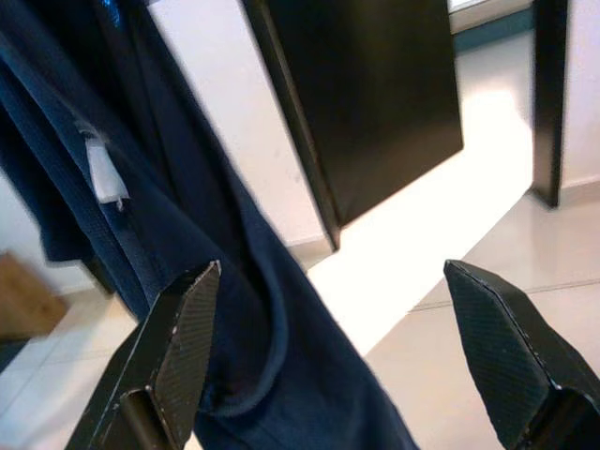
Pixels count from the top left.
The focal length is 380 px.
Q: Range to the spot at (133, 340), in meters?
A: about 0.078 m
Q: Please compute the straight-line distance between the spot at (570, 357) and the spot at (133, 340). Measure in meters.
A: about 0.086 m
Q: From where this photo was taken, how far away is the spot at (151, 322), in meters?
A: about 0.081 m
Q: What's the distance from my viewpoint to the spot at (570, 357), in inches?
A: about 2.8 in
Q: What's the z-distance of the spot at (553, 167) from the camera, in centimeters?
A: about 109.6 cm
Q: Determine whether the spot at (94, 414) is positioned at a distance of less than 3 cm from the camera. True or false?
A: false
